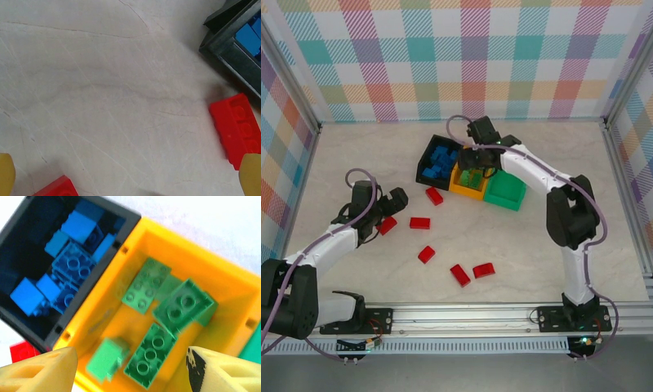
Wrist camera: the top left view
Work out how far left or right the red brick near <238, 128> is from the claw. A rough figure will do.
right by 10 cm
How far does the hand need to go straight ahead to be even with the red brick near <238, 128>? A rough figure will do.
roughly 9 cm
